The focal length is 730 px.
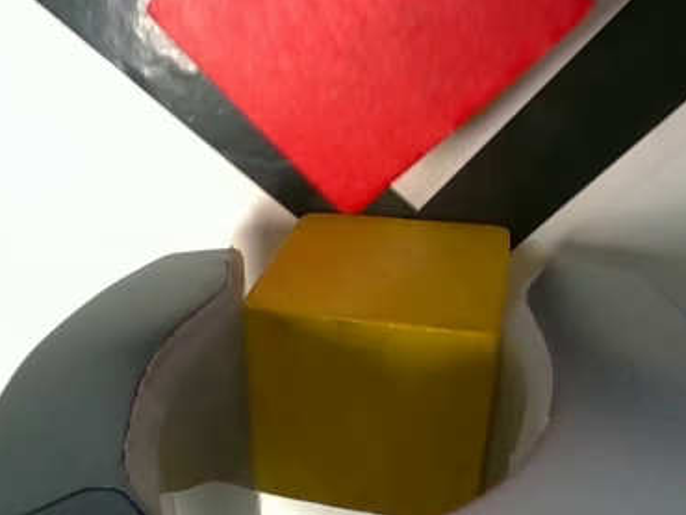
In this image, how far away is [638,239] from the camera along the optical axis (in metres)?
0.14

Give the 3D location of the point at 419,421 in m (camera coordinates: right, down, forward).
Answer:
(0.011, 0.025, 0.110)

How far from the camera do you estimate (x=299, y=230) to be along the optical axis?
13.5cm

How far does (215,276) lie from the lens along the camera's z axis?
10.8 cm

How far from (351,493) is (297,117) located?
61 millimetres

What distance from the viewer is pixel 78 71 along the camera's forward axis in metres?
0.15

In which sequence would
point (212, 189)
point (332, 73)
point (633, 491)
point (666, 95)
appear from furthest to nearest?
point (212, 189) → point (666, 95) → point (332, 73) → point (633, 491)

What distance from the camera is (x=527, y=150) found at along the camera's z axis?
136 millimetres

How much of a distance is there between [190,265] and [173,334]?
2.1 centimetres

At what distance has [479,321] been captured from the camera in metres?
0.11

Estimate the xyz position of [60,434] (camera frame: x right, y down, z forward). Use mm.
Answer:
(-32, 20, 78)

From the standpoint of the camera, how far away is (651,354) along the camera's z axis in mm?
86

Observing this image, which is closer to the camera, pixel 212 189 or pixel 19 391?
pixel 19 391

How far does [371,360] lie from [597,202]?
0.184 ft

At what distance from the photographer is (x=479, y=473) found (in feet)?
0.37

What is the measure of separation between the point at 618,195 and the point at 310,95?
66mm

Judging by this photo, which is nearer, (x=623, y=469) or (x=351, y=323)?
(x=623, y=469)
